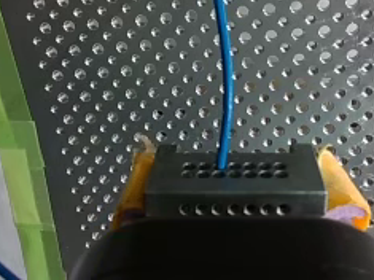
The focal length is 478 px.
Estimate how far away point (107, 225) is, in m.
0.451
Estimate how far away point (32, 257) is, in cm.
47.6
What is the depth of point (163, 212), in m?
0.105
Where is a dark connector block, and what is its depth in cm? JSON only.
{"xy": [237, 191], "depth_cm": 10.3}
